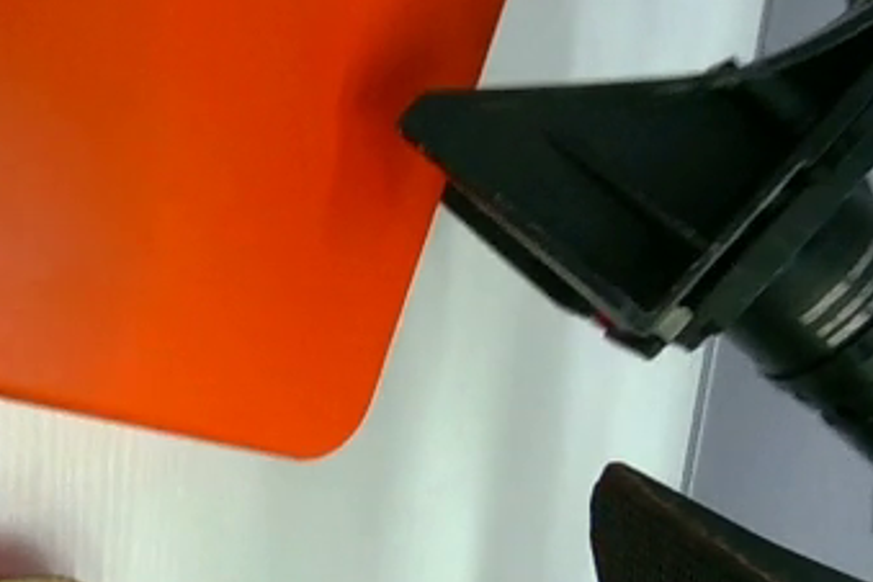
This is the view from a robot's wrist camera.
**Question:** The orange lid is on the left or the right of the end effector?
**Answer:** left

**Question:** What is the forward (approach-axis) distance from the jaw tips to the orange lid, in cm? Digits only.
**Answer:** 9.5

